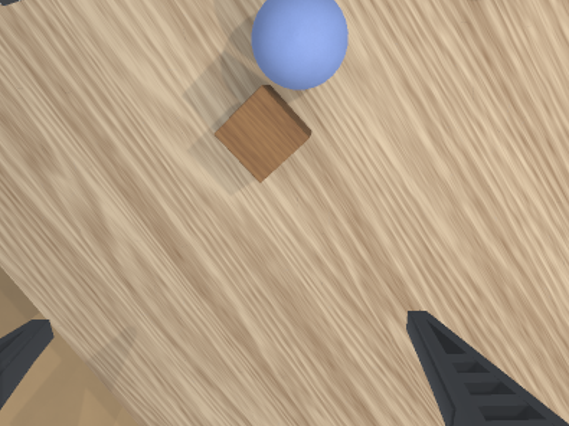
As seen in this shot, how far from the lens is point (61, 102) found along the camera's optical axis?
14.11 inches

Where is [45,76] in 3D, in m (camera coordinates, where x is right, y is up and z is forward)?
(-0.197, 0.112, 0.353)

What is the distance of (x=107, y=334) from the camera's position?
0.420m

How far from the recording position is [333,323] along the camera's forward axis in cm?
39.1

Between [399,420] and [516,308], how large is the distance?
0.513 ft

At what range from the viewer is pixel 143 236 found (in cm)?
38.6

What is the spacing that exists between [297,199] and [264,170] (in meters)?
0.063

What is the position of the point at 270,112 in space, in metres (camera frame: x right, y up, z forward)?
(-0.010, 0.069, 0.296)

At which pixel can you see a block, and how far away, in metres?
[262,133], 0.300 metres

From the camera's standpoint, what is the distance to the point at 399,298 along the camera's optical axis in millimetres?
378

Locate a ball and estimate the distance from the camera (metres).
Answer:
[300, 38], 0.264 metres

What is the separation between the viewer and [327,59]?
0.903 feet

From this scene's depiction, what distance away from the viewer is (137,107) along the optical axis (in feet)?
1.158

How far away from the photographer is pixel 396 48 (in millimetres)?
320
